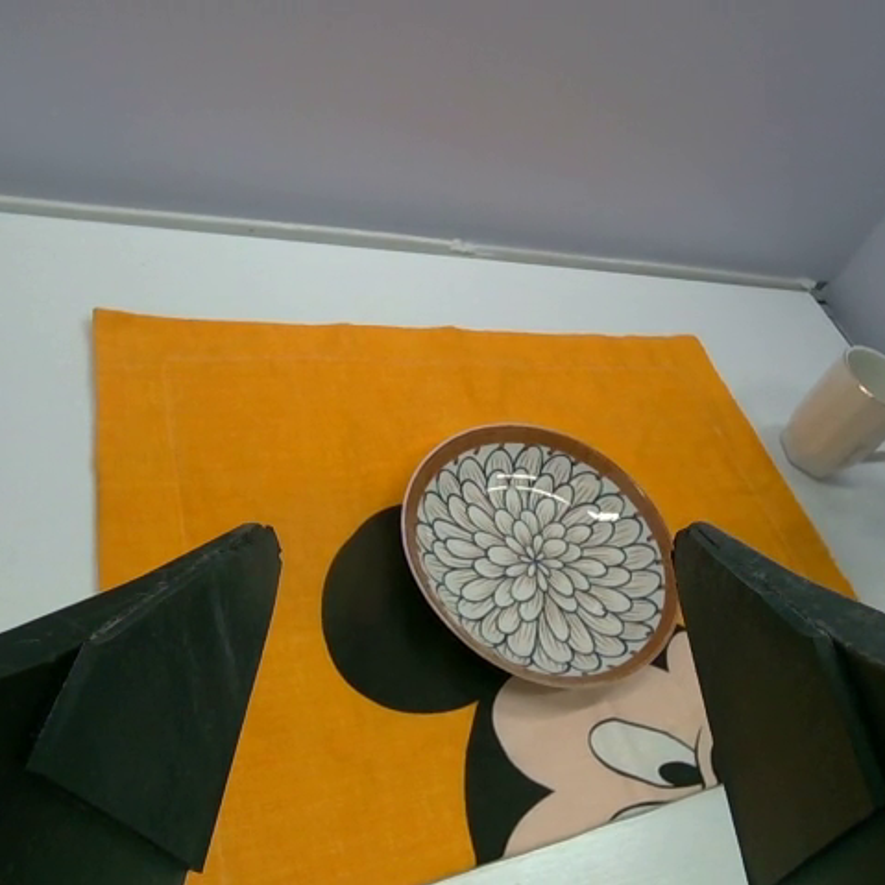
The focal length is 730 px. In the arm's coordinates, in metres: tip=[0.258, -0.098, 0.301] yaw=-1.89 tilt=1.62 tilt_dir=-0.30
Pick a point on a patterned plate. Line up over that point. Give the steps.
Patterned plate: at (538, 549)
Spot straight below the gripper: (299, 858)
Error right in the image ≈ 0.132 m
Error up in the image ≈ 0.208 m
Image right, in the arm's axes = (cos(yaw), sin(yaw)) = (cos(-1.89), sin(-1.89)) = (-0.314, -0.949)
Image up, in the arm's axes = (-sin(yaw), cos(yaw)) = (0.949, -0.314)
Move = error right * image right + error up * image up = 0.132 * (-0.314, -0.949) + 0.208 * (0.949, -0.314) = (0.156, -0.191) m
Target = tip + move = (0.258, -0.098) + (0.156, -0.191) = (0.414, -0.289) m
Distance to move = sqrt(0.156^2 + (-0.191)^2) = 0.247 m
Already lined up (within 0.02 m)? 0.247 >= 0.02, so no
